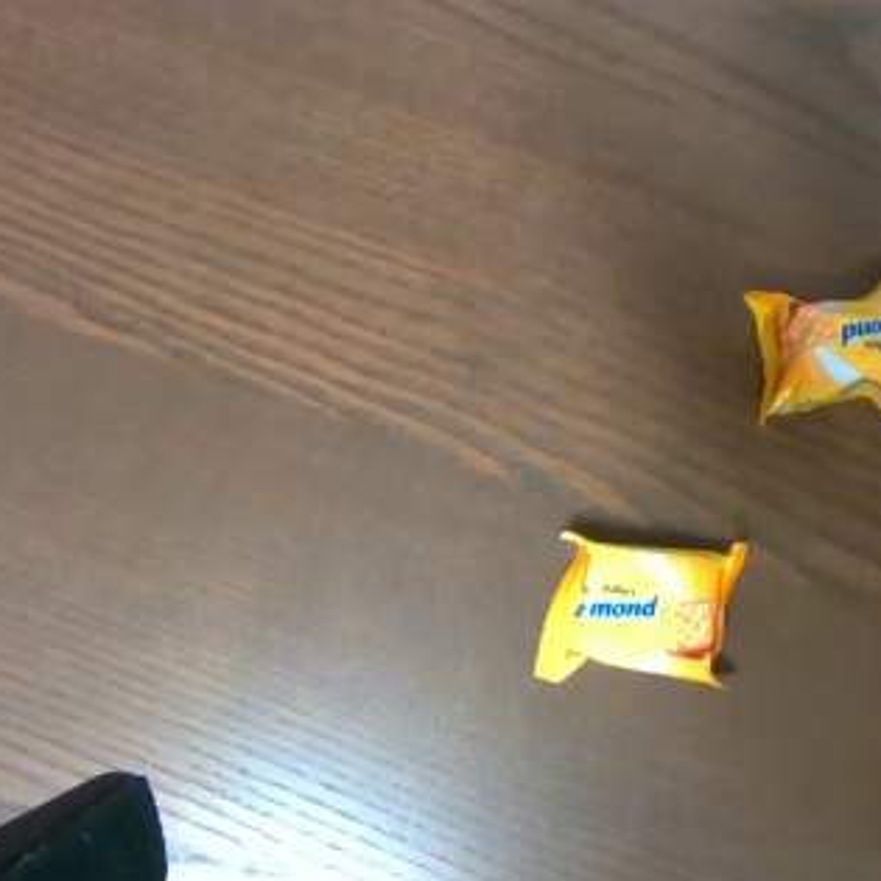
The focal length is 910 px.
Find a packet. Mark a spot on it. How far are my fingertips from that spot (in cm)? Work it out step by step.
Where the fingertips would meet: at (563, 827), depth: about 9.5 cm
Packet: at (636, 616), depth: about 36.3 cm
Ahead = object depth - fingertip depth = 36.3 - 9.5 = 26.8 cm
Right of the fingertips: about 2.6 cm
Down from the fingertips: about 1.0 cm
Distance = sqrt(ahead^2 + right^2 + down^2) = sqrt(26.8^2 + 2.6^2 + 1.0^2) = 26.9 cm
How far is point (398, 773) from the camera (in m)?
0.375
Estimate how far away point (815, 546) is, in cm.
39.8
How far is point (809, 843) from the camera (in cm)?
38.1
